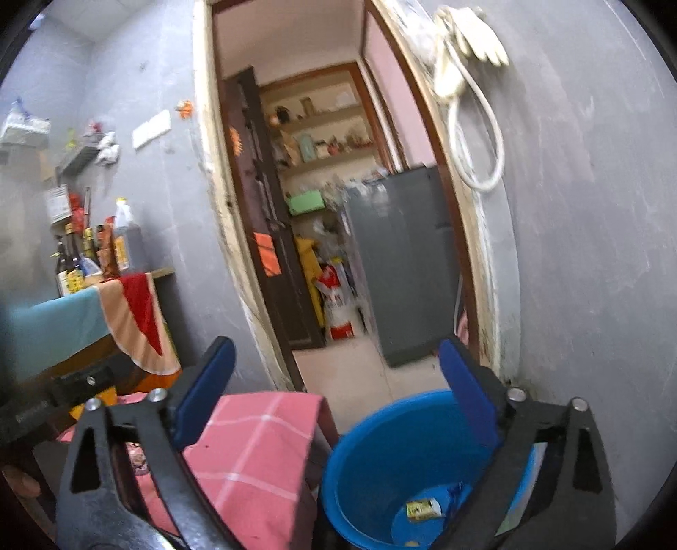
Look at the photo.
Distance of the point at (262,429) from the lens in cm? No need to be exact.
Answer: 26cm
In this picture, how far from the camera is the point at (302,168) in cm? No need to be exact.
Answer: 191cm
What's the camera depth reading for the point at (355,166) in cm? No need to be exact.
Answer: 194cm
